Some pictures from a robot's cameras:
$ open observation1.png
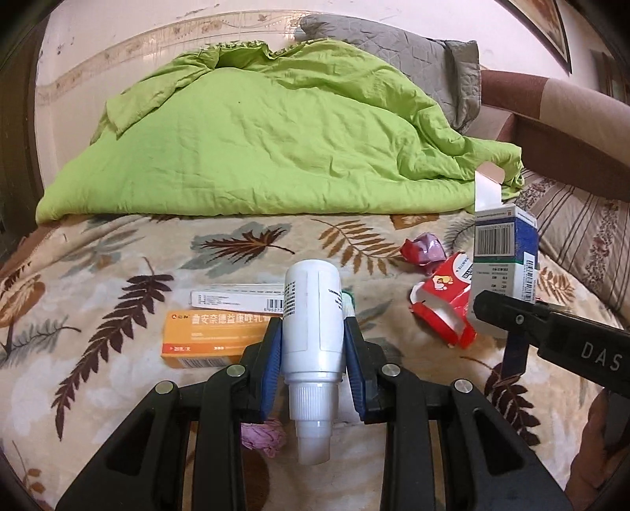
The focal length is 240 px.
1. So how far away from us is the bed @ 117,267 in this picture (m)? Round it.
0.24 metres
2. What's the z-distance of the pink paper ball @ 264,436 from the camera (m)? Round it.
0.11 metres
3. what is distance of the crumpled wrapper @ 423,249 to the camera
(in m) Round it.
0.26 metres
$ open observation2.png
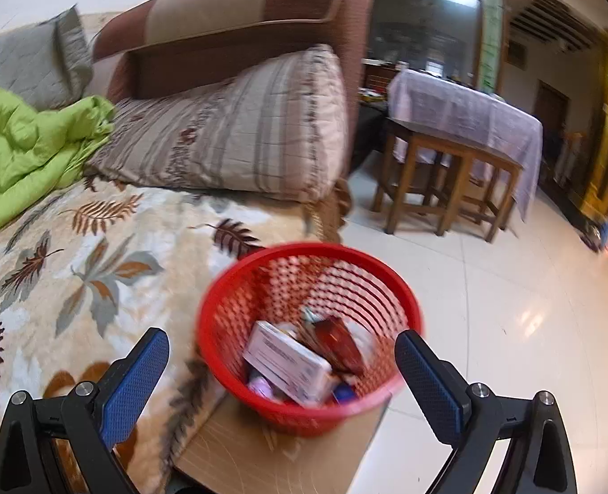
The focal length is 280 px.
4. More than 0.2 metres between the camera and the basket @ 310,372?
yes
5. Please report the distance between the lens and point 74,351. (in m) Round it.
0.18 metres
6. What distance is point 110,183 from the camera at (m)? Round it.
0.47 metres
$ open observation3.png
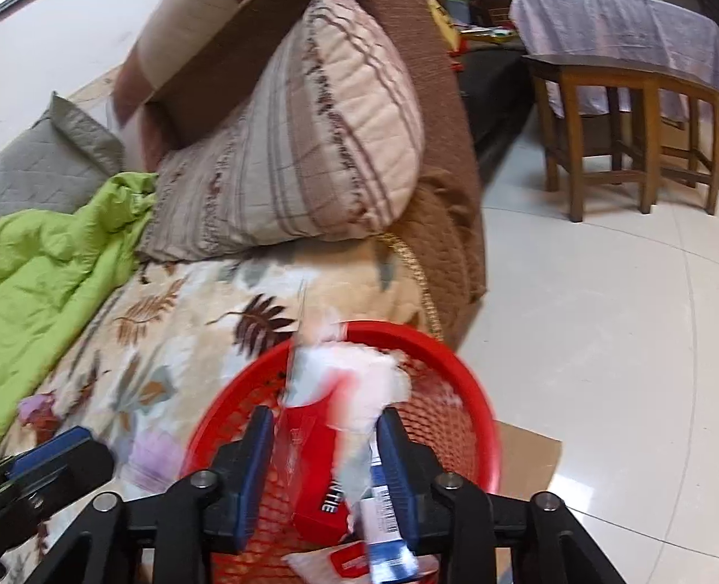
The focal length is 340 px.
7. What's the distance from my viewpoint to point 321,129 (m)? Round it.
0.28 metres
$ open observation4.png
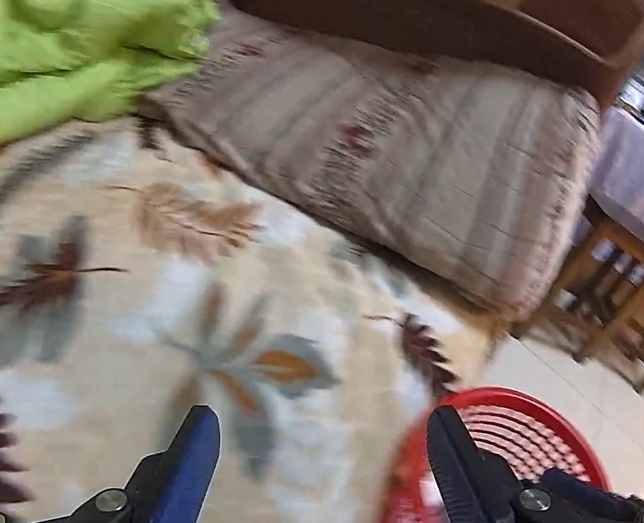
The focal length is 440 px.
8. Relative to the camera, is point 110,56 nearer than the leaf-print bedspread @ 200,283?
no
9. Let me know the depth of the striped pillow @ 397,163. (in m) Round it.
0.49 metres
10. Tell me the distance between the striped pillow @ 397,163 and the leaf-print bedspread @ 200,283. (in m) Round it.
0.26 metres
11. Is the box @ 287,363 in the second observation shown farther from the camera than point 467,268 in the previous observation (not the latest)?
no
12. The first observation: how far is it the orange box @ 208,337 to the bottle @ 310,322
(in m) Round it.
0.11 metres
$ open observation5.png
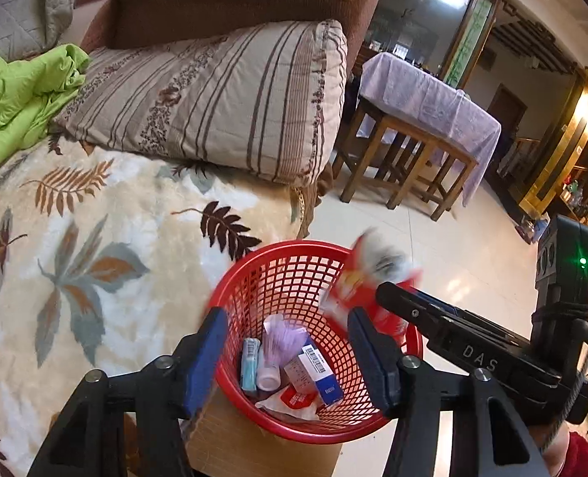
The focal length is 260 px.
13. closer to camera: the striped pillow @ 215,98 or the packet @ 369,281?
the packet
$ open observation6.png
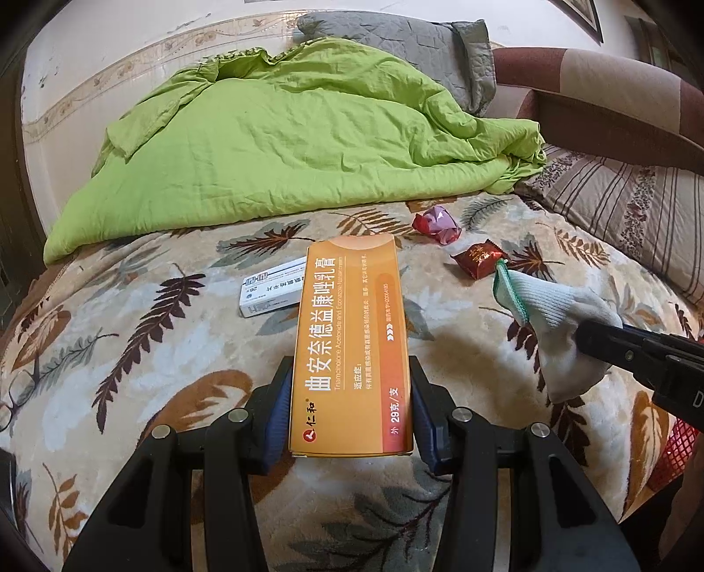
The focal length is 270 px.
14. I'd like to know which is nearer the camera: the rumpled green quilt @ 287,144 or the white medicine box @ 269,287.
the white medicine box
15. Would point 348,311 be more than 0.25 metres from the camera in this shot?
no
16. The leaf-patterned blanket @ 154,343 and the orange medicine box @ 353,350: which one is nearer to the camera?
the orange medicine box
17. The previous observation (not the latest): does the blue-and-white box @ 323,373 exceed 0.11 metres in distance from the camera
yes
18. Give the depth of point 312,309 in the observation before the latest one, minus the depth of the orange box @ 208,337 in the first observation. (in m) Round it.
0.17 metres
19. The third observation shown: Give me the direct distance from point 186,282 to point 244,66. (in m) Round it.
0.41 metres
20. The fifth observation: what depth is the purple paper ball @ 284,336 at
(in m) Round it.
0.31 metres
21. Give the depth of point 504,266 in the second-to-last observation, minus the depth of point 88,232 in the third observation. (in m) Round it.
0.87 metres
